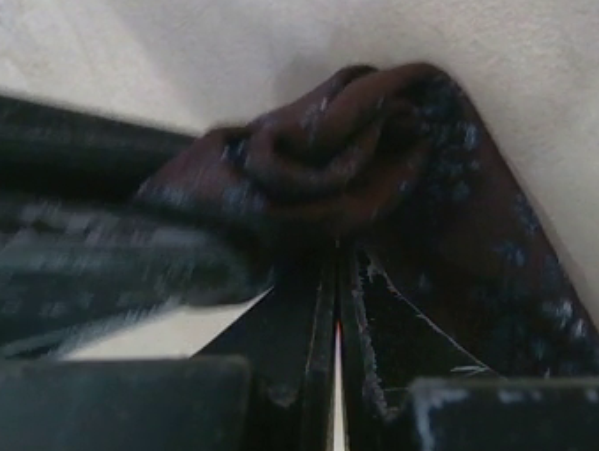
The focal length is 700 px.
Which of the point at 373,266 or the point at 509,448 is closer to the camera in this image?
the point at 509,448

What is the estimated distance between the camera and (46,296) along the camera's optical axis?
93mm

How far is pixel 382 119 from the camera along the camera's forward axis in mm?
124

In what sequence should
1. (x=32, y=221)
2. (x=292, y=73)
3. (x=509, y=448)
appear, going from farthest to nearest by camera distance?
(x=292, y=73), (x=32, y=221), (x=509, y=448)

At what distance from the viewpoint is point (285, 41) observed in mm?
161

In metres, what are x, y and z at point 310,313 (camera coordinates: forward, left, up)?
(0.099, -0.002, -0.012)

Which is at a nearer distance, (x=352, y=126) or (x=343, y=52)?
(x=352, y=126)

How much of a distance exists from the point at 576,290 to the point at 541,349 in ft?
0.044

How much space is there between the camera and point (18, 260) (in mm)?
84

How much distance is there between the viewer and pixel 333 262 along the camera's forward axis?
0.122m

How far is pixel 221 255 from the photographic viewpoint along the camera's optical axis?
0.098 metres

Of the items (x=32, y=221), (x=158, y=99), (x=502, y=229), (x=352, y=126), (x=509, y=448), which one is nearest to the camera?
(x=509, y=448)

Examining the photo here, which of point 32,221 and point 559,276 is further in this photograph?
point 559,276

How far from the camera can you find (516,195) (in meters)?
0.135

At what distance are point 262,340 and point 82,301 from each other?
0.026 metres

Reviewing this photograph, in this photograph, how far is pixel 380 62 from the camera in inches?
5.79

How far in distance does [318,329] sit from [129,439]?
61 mm

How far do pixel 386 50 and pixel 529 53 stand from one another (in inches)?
1.24

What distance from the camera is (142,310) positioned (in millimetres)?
104

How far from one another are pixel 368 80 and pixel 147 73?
0.293ft

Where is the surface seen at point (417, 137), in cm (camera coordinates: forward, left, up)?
(13.6, -2.4, 1.8)

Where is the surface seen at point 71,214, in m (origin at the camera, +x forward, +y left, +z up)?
(0.087, 0.028, 0.001)

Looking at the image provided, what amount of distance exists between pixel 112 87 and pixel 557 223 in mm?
130
